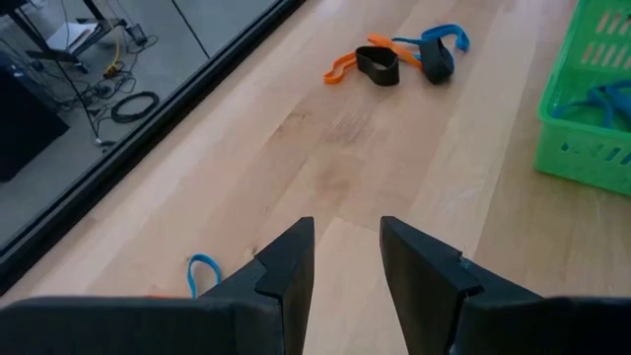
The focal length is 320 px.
[INFO] range to the green basket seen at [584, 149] from gripper tips: 16.5 cm
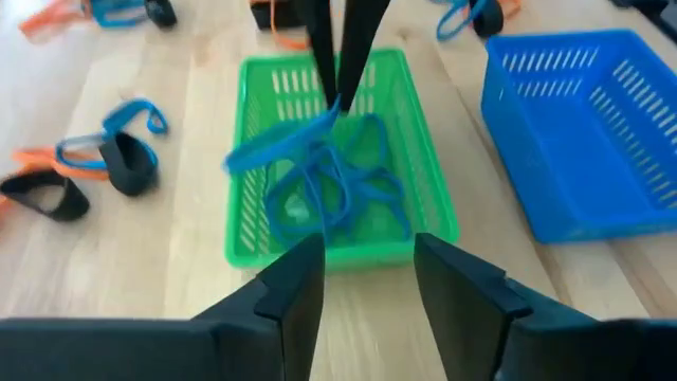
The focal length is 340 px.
[INFO] range to the blue basket seen at [579, 96] from gripper tips: 27.8 cm
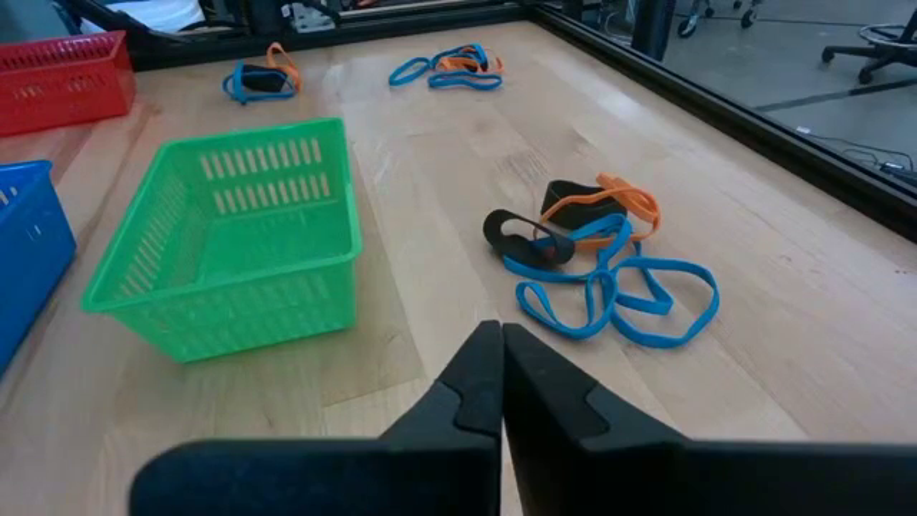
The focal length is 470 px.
[INFO] range to the green basket seen at [224, 280] from gripper tips: 13.9 cm
